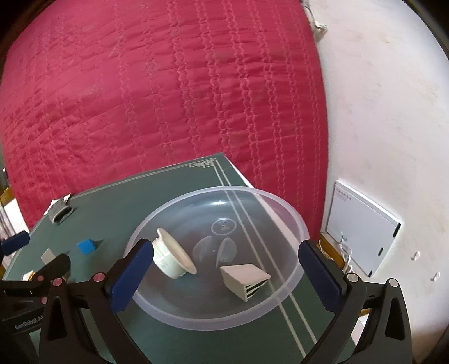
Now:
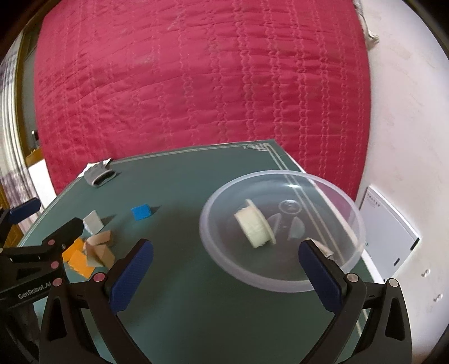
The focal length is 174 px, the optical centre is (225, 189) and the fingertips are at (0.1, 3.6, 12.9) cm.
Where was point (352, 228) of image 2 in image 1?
[297, 237]
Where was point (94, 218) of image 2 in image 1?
[49, 256]
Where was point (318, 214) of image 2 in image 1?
[256, 229]
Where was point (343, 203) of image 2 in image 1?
[284, 212]
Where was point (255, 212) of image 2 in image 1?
[165, 242]
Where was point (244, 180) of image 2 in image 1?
[173, 204]
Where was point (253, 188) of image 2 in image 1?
[184, 212]
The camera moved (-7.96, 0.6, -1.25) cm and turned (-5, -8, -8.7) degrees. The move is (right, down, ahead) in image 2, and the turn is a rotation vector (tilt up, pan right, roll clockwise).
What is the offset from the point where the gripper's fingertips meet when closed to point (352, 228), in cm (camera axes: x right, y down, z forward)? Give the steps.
Match in image 1: (297, 237)
Lens distortion: too large to triangulate
Depth ~ 19.7 cm
Right of the camera ~ 18.4 cm
Down from the camera ~ 5.6 cm
Offset = (right, down, depth) - fingertips = (18.4, 5.6, 19.7) - (0.1, 3.6, 12.9) = (18.3, 2.0, 6.8) cm
Is that point where the fingertips would close? no
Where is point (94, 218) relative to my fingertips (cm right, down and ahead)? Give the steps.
Match in image 1: (49, 256)
Lens distortion: too large to triangulate
Depth ~ 24.1 cm
Right of the camera ~ -23.4 cm
Down from the camera ~ 5.2 cm
Offset = (right, down, depth) - fingertips = (-23.4, 5.2, 24.1) - (0.1, 3.6, 12.9) = (-23.5, 1.6, 11.2) cm
Is that point where the fingertips would close? no
